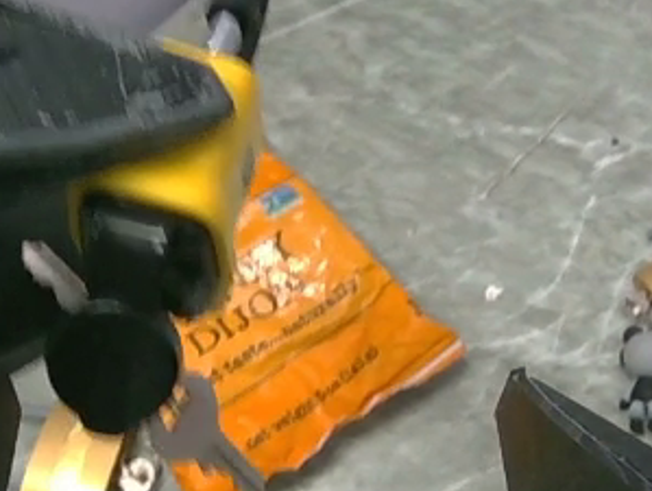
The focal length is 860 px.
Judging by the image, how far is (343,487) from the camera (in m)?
0.454

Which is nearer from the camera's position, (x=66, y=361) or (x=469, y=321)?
(x=66, y=361)

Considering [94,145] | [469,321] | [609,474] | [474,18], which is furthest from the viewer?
[474,18]

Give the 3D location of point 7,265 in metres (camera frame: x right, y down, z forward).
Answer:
(-0.067, 0.004, 0.176)

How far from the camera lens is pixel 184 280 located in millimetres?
147

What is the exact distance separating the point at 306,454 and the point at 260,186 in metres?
0.170

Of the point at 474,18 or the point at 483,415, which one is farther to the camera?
the point at 474,18

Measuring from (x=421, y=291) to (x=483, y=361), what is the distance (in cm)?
5.6

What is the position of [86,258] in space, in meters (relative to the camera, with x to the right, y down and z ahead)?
(-0.040, 0.002, 0.140)

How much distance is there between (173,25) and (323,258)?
0.876ft

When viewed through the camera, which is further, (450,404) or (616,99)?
(616,99)

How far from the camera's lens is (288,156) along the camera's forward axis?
1.888 ft

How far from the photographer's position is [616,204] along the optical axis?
1.725 ft

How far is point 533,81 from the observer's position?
582 mm

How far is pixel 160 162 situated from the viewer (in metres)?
0.143

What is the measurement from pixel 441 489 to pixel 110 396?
1.111ft

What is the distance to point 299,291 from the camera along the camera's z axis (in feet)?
1.621

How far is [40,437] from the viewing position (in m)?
0.476

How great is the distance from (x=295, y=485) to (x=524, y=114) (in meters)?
0.282

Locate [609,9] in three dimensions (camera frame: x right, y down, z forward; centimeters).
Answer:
(19.5, -16.2, 60.7)

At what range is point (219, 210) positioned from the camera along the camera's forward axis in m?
0.145

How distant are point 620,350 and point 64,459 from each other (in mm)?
314

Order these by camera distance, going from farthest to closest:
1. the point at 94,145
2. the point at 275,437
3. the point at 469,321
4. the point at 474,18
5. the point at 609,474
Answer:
the point at 474,18
the point at 469,321
the point at 275,437
the point at 94,145
the point at 609,474
